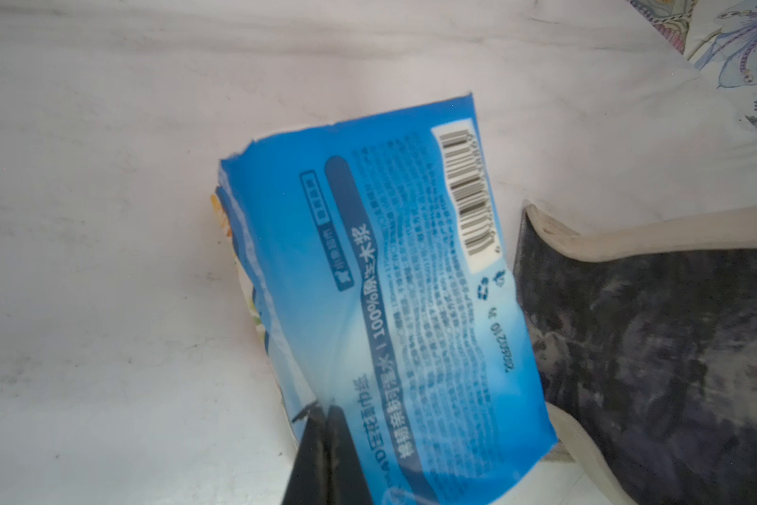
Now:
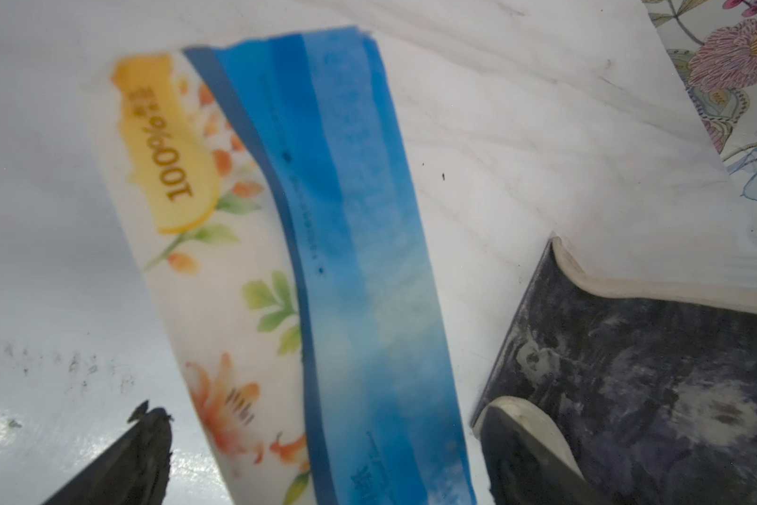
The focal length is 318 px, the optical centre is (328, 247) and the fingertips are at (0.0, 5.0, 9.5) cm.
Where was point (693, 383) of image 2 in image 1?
[721, 346]
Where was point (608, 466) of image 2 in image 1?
[648, 466]
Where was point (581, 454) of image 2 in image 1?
[616, 454]
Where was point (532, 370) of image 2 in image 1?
[541, 360]
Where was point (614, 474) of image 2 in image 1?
[657, 475]
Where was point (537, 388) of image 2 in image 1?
[551, 379]
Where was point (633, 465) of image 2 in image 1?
[675, 463]
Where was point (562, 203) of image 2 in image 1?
[526, 166]
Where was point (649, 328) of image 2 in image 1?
[656, 286]
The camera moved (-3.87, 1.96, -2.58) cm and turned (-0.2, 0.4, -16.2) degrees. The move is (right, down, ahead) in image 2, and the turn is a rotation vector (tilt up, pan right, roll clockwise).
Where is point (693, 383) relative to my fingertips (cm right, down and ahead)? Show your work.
Same point in image 1: (721, 346)
Lens distortion: small
With the camera's turn undone = (721, 346) rotated by (0.2, -0.4, 16.2) degrees = (672, 448)
Disparity in y = 448 - 383 = 65 px
Pixels from centre = 448 - 247 = 201 px
Depth = (focal length · move down - pixels from centre · move ahead) / disparity = (318 · 1.96 - 201 · (-2.58)) / 65 = (623.28 - (-518.58)) / 65 = 1141.86 / 65 = 17.6 cm
Right of the camera ≈ 20.3 cm
Down from the camera ≈ 7.0 cm
From the fingertips = (right, down, depth) - fingertips = (20.3, 7.0, 17.6) - (0.0, 5.0, 9.5) = (20.3, 2.0, 8.1) cm
Would closing now pinch that exact spot? no
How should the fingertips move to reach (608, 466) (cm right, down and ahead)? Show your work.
Same point in image 1: (648, 466)
Lens distortion: small
With the camera's turn undone = (648, 466) rotated by (0.2, -0.4, 16.2) degrees = (570, 542)
Disparity in y = 542 - 466 = 76 px
Pixels from centre = 542 - 247 = 295 px
Depth = (focal length · move down - pixels from centre · move ahead) / disparity = (318 · 1.96 - 295 · (-2.58)) / 76 = (623.28 - (-761.1)) / 76 = 1384.38 / 76 = 18.2 cm
Right of the camera ≈ 16.1 cm
Down from the camera ≈ 11.8 cm
From the fingertips = (right, down, depth) - fingertips = (16.1, 11.8, 18.2) - (0.0, 5.0, 9.5) = (16.1, 6.8, 8.7) cm
Would closing now pinch that exact spot? no
